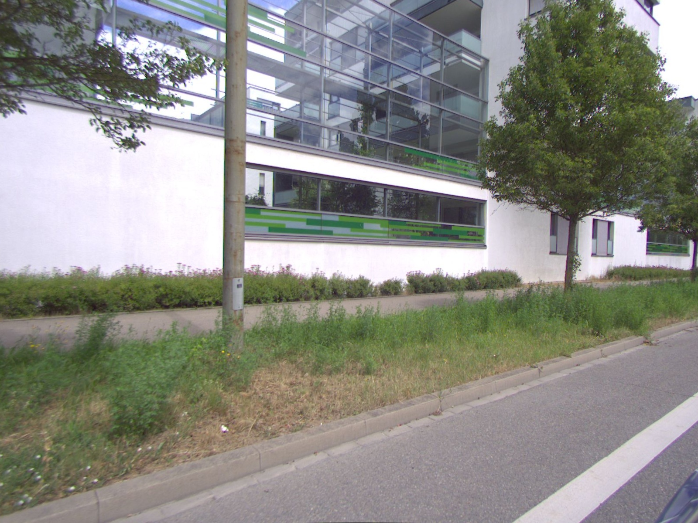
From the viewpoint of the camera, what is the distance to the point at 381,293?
46.7ft

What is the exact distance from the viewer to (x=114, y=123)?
161 inches

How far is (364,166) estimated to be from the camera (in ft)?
49.6

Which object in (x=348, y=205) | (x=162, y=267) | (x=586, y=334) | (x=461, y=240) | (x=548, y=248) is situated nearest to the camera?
(x=586, y=334)

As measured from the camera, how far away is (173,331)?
25.0ft

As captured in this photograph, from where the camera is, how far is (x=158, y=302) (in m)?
10.0

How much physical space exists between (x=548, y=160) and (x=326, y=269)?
25.3 ft

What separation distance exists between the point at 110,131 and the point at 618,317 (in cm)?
933

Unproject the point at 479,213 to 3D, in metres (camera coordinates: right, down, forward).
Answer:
(6.12, -2.16, 20.12)

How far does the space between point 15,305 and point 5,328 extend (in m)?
0.97

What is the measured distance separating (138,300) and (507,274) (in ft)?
47.5

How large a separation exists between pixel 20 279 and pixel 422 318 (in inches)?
307

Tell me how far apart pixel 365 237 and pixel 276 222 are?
352 cm

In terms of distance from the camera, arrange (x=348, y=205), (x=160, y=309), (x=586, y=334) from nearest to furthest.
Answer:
(x=586, y=334), (x=160, y=309), (x=348, y=205)

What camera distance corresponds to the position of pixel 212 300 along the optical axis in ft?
34.4

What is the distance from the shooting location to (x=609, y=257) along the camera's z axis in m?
28.5

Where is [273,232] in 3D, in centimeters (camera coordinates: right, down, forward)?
(-226, -86, 1315)

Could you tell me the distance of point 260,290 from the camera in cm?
1124

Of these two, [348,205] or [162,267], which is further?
[348,205]

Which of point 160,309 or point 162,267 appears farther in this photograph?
point 162,267

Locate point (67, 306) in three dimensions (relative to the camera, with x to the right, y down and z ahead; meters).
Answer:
(-5.56, 0.85, 8.76)

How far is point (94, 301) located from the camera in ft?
29.5

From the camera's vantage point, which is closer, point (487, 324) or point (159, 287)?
point (487, 324)
